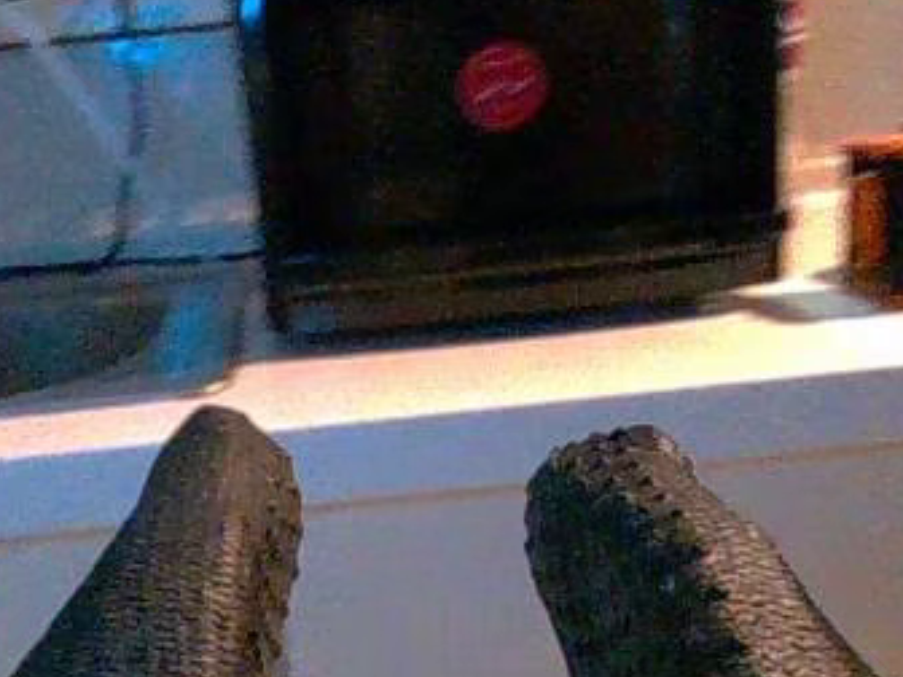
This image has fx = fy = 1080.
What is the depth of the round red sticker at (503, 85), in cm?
56.3
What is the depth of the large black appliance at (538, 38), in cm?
54.0
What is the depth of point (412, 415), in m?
0.429
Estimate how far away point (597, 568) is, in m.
0.088
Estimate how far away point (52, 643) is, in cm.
6.8
